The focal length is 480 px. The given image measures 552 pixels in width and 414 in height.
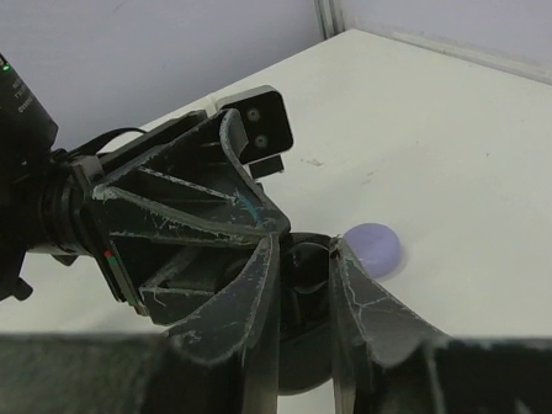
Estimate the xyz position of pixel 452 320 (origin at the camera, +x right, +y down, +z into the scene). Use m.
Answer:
(0.121, 0.078, 0.322)

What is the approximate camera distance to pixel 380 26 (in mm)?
715

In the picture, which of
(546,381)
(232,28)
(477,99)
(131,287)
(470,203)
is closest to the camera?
(546,381)

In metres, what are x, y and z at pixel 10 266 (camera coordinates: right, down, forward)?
(-0.150, 0.034, 0.283)

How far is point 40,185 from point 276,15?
1.906 ft

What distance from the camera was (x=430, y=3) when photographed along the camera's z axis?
0.606 metres

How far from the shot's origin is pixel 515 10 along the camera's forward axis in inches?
19.93

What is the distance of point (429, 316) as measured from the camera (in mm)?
329

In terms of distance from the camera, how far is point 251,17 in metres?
0.732

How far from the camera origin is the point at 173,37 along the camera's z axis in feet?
2.261

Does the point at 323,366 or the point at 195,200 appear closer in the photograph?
the point at 323,366

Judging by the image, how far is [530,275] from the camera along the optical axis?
33.3 cm

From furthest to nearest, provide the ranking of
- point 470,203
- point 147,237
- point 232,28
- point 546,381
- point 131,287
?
point 232,28 → point 470,203 → point 131,287 → point 147,237 → point 546,381

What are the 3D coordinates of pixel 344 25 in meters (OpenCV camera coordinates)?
(0.115, -0.304, 0.789)

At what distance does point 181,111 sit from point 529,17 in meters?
0.452

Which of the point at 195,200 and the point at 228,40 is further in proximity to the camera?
the point at 228,40

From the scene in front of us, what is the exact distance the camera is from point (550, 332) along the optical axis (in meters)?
0.297

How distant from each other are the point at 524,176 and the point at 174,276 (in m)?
0.338

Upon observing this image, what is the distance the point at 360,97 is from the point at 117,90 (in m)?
0.342

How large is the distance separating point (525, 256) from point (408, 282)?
9.0 centimetres

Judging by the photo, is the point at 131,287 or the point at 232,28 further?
the point at 232,28

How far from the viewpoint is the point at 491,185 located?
1.359 ft

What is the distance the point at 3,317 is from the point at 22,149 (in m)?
0.251
